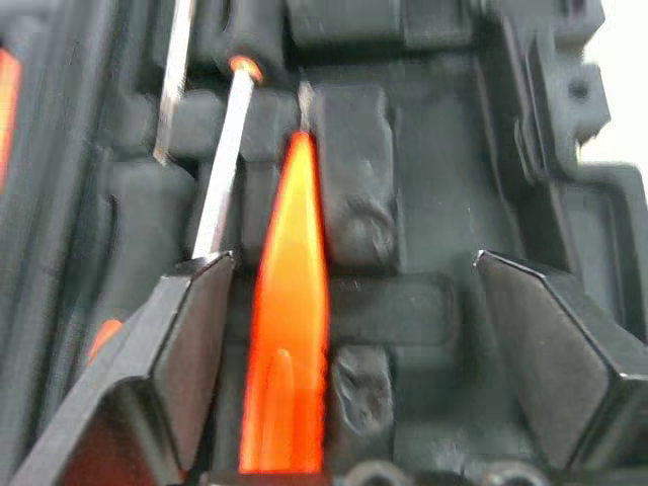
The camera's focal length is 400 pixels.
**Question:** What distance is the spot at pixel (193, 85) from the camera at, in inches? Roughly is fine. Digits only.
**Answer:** 5

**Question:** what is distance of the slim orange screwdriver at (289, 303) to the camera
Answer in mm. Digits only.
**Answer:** 93

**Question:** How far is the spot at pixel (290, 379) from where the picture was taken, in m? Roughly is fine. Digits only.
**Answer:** 0.09

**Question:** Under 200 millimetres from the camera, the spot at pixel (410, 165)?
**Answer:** Yep

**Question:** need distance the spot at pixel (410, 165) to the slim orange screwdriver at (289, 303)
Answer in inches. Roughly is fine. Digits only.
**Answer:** 2

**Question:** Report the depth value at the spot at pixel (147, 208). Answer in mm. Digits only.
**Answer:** 107

